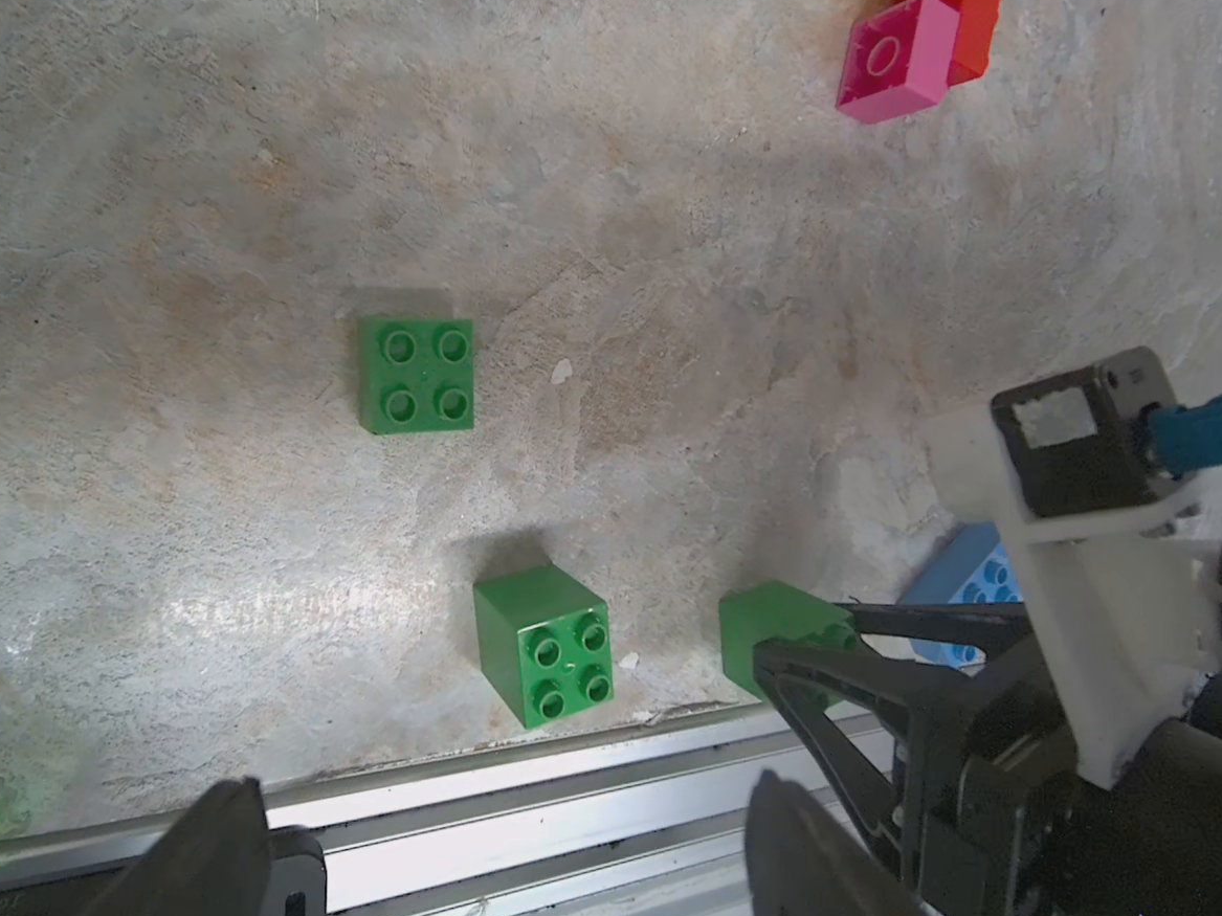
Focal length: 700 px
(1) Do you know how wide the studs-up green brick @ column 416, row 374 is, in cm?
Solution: The studs-up green brick @ column 416, row 374: about 3.4 centimetres.
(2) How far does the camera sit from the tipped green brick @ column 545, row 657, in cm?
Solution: About 21.3 centimetres from the camera.
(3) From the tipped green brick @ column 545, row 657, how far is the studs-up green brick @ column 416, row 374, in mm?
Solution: Best guess: 89 millimetres.
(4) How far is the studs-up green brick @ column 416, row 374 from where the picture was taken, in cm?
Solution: 20.6 centimetres, roughly.
